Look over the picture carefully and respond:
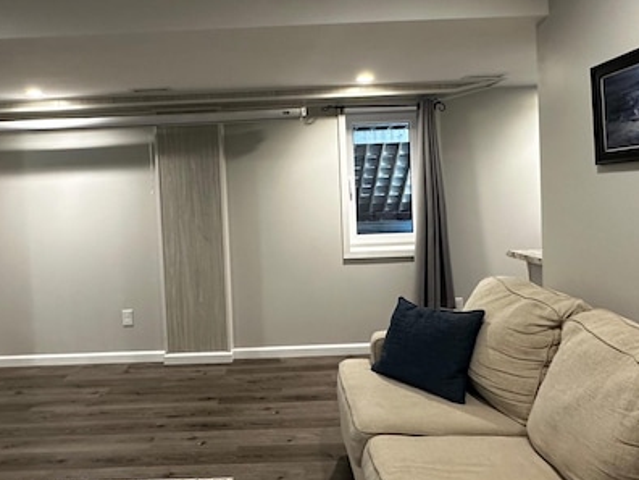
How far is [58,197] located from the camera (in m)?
4.15

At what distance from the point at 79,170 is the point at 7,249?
3.09 feet

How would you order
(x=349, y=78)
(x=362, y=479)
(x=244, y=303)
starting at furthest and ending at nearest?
(x=244, y=303) → (x=349, y=78) → (x=362, y=479)

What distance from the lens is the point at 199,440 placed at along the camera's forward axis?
2897 millimetres

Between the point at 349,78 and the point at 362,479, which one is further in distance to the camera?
the point at 349,78

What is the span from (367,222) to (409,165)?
62 centimetres

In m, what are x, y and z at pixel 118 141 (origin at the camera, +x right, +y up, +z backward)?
(-1.72, 0.84, -4.12)

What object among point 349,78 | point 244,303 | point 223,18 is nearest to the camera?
point 223,18

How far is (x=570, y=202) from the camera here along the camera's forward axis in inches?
94.9

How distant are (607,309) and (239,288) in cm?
283

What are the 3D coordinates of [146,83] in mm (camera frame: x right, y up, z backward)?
(-1210, 1090, -3346)

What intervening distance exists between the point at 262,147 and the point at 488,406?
109 inches

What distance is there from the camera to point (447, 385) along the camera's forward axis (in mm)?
2248

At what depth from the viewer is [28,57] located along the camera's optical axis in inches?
100

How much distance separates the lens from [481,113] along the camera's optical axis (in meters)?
4.34

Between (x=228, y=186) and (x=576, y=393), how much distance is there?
3148 mm

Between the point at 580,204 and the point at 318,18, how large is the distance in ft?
4.75

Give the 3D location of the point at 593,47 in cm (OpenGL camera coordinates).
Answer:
(112, 80, -215)

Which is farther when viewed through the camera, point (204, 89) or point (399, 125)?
point (399, 125)

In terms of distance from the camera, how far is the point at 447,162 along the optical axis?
443 cm

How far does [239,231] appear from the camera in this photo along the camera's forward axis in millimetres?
4301

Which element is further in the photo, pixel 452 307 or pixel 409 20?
pixel 452 307

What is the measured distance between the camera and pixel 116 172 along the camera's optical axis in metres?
4.16
